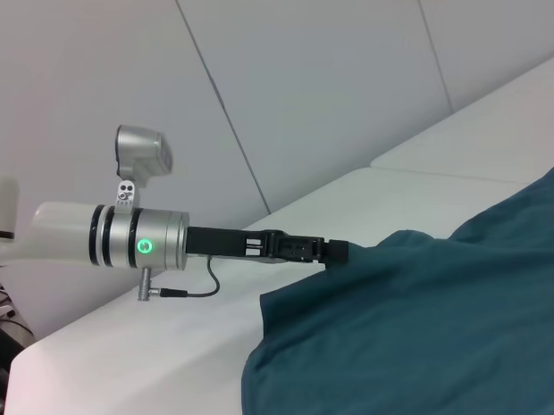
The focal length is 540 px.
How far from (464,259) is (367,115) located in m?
0.507

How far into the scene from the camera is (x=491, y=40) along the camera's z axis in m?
0.987

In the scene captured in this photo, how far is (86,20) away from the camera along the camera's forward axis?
0.759 metres

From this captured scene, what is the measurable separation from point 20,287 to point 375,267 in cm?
54.3

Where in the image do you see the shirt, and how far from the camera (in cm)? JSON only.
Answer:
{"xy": [437, 331], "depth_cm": 40.6}

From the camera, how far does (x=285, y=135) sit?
0.890 m

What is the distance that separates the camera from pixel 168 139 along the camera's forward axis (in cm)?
82.7

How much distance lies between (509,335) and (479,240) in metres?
0.135

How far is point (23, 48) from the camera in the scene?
73.8cm

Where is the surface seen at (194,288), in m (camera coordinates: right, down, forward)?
(-0.107, 0.106, 0.703)

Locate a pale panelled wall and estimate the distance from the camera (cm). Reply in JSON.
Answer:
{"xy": [303, 99], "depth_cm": 89.0}

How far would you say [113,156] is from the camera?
804mm

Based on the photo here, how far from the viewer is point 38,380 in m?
0.633

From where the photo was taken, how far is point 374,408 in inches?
14.29

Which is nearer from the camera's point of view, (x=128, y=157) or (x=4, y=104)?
(x=128, y=157)

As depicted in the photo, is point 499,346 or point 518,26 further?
point 518,26

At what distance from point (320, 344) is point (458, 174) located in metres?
0.345

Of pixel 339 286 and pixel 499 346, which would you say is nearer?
pixel 499 346

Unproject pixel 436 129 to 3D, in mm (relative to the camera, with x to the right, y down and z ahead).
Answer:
(266, -130, 906)
